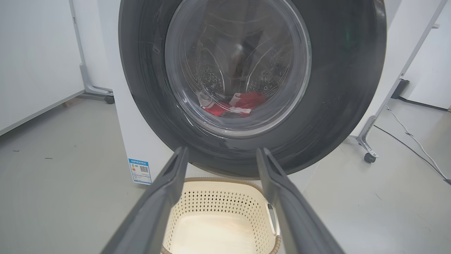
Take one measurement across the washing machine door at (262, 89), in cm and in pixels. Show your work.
True size: about 47.2 cm
Opposite edges: (129, 89), (376, 89)
Size in the image = 376 - 129 = 247 px
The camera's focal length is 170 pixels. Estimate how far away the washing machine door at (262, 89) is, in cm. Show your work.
Depth = focal length * true size / size in the image = 170 * 47.2 / 247 = 32.5 cm
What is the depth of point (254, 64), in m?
0.413
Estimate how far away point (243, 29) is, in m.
0.362
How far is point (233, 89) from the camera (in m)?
0.471
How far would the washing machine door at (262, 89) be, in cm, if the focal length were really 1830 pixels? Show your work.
Depth = focal length * true size / size in the image = 1830 * 47.2 / 247 = 349.7 cm
